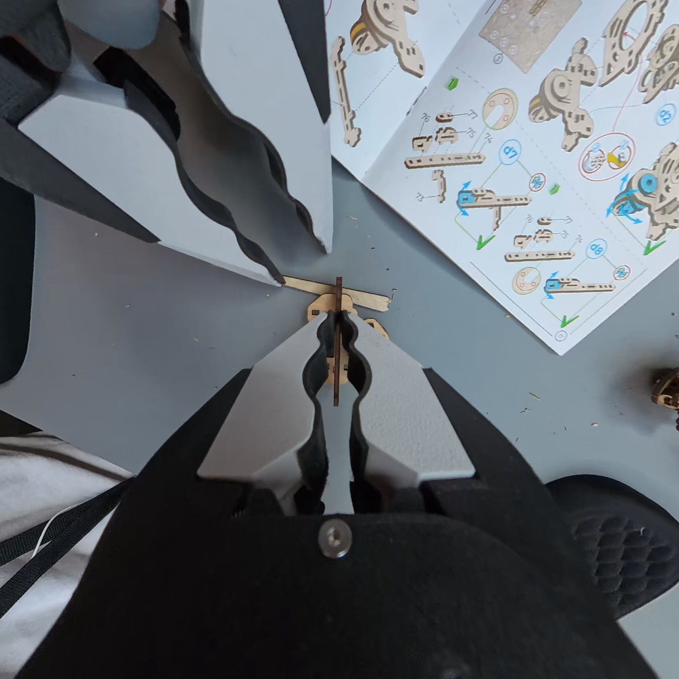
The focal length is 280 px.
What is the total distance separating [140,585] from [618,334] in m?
0.228

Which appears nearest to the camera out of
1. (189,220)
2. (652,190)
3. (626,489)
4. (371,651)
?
(371,651)

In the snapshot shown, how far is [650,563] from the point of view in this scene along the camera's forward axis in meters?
0.197

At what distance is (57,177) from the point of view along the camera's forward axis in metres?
0.077

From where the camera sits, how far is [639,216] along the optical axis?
0.141 meters

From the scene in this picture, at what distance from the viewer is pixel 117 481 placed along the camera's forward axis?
267 millimetres

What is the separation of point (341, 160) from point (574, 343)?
0.164 m

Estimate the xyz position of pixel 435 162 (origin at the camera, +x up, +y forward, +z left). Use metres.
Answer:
(0.084, 0.136, -0.046)

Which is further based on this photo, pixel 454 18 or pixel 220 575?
pixel 454 18

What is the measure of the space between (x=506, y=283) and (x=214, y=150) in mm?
169

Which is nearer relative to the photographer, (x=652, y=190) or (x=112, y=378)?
(x=652, y=190)

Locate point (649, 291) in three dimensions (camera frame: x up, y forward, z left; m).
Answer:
(0.026, 0.154, -0.167)

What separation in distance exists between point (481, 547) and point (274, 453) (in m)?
0.045

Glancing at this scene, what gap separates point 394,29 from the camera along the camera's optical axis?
0.117 m

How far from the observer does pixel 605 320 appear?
16.1 centimetres

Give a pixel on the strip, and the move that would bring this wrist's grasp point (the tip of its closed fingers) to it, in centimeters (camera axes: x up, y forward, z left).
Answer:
(312, 286), offset (1.7, 1.0, 1.4)

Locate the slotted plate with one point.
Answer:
(321, 307)

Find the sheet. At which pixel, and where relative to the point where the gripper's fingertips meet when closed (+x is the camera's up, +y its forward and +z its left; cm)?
(514, 184), offset (6.2, -1.6, -8.6)

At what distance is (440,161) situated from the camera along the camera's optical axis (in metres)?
0.135

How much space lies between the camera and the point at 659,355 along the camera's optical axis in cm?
16.6
